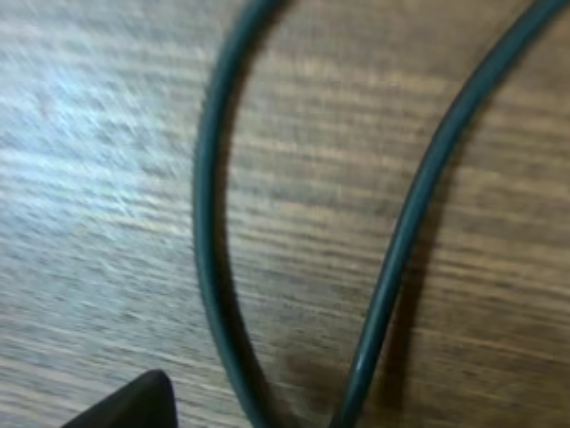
### How far into the scene is point (x=383, y=91), counting from the camera? (in mm) Tell me briefly.
The depth is 112 millimetres.

### So how far away from us is point (x=2, y=27) in this picture? (in mm) Tell me briefly.
Point (x=2, y=27) sits about 135 millimetres away.

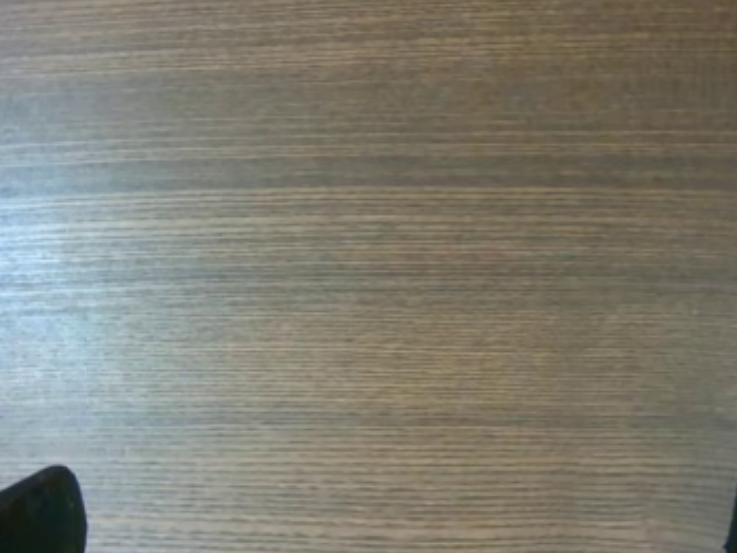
### How far into the scene is point (x=309, y=102), counting from the camera? (in mm) Tell me briefly.
The depth is 303 millimetres.

### So how far away from us is point (x=28, y=79) in this picture? (in mm) Tell me briefly.
Point (x=28, y=79) sits about 320 millimetres away.

